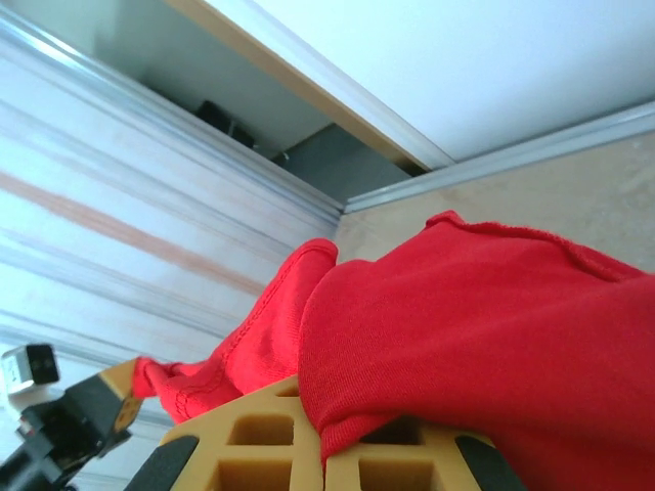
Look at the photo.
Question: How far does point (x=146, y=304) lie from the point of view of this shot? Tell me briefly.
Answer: The camera is 761 mm from point (x=146, y=304).

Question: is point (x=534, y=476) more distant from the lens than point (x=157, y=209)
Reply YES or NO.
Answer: NO

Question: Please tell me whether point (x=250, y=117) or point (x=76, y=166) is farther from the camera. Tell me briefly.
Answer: I'd go with point (x=250, y=117).

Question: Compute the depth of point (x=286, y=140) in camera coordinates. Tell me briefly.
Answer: The camera is 3830 mm from point (x=286, y=140).

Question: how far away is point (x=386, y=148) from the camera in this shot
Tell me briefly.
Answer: 813 mm, roughly.

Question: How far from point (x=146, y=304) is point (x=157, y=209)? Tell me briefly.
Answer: 184 mm or so.

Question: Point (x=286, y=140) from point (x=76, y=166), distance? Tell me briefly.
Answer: Roughly 3223 mm in a straight line.

